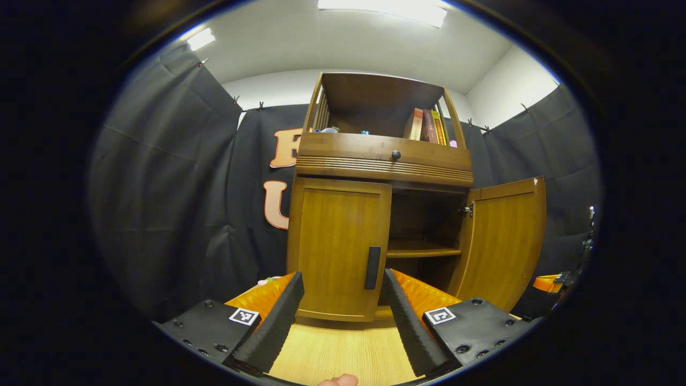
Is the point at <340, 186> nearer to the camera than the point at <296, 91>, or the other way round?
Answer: point at <340, 186>
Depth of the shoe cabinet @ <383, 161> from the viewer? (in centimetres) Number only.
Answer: 48.2
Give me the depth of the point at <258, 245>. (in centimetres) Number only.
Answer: 98.4
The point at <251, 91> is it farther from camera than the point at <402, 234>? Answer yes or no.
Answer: yes
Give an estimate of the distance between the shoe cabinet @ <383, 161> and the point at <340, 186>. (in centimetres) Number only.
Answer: 15.1
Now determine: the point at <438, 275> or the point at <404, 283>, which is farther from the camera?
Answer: point at <438, 275>
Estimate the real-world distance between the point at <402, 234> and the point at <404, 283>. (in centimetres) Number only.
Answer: 74.1
